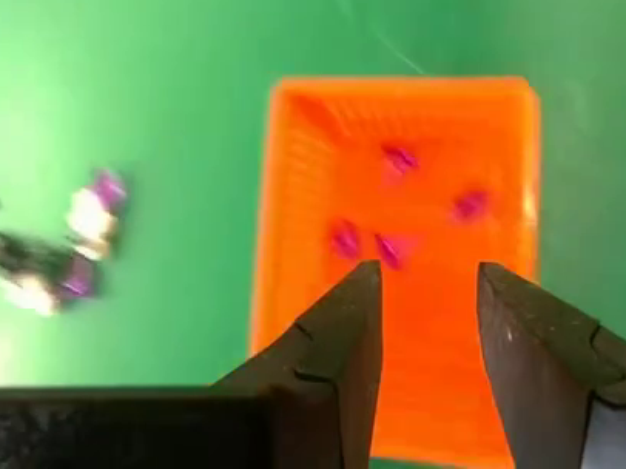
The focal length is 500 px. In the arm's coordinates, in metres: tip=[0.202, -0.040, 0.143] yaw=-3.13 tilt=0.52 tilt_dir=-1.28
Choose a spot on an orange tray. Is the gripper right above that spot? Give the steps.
Orange tray: pixel (404, 222)
Going straight down, the gripper lands at: (452, 277)
Error right in the picture ~ -0.024 m
Error up in the picture ~ 0.028 m
Picture right, in the arm's axes = (cos(yaw), sin(yaw)) = (cos(-3.13), sin(-3.13)) = (-1.000, -0.012)
Picture up, in the arm's axes = (-sin(yaw), cos(yaw)) = (0.012, -1.000)
Move = error right * picture right + error up * picture up = -0.024 * (-1.000, -0.012) + 0.028 * (0.012, -1.000) = (0.024, -0.028) m
New position = tip + move = (0.202, -0.040) + (0.024, -0.028) = (0.226, -0.068) m
Distance to move = sqrt(0.024**2 + (-0.028)**2) = 0.037 m
Lined up (within 0.02 m)? 0.037 >= 0.02, so no
